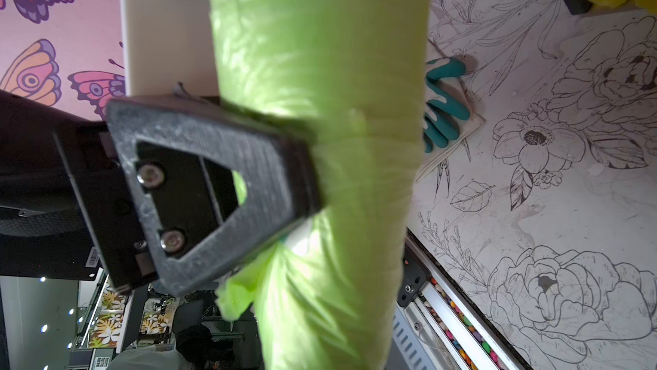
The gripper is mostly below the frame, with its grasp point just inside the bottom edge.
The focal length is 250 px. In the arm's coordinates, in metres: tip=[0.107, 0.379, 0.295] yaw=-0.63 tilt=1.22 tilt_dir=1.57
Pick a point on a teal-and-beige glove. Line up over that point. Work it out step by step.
Teal-and-beige glove: pixel (443, 106)
Where the gripper would land: (584, 336)
Offset right in the image ≈ -0.060 m
Offset up in the image ≈ 0.284 m
Image right, in the arm's axes = (cos(yaw), sin(yaw)) = (cos(-0.63), sin(-0.63)) = (0.808, -0.589)
Image up, in the arm's axes = (-sin(yaw), cos(yaw)) = (0.589, 0.808)
Move = offset right × image right + offset up × image up = -0.060 × (0.808, -0.589) + 0.284 × (0.589, 0.808) = (0.119, 0.265) m
New position = tip + move = (0.107, 0.379) + (0.119, 0.265) = (0.226, 0.644) m
Length of the move = √(0.119² + 0.265²) = 0.290 m
Lined up already (within 0.02 m)? 0.290 ≥ 0.02, so no
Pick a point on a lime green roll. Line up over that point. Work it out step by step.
Lime green roll: pixel (321, 55)
Where the gripper would land: (584, 336)
Offset right in the image ≈ 0.061 m, after correcting for the viewing angle (in raw pixels, the point is left of the landing spot)
Offset up in the image ≈ 0.056 m
Image right, in the arm's axes = (cos(yaw), sin(yaw)) = (cos(-0.63), sin(-0.63)) = (0.808, -0.589)
Image up, in the arm's axes = (-sin(yaw), cos(yaw)) = (0.589, 0.808)
Move = offset right × image right + offset up × image up = 0.061 × (0.808, -0.589) + 0.056 × (0.589, 0.808) = (0.082, 0.009) m
New position = tip + move = (0.107, 0.379) + (0.082, 0.009) = (0.189, 0.388) m
Length of the move = √(0.082² + 0.009²) = 0.082 m
Lined up already (within 0.02 m)? 0.082 ≥ 0.02, so no
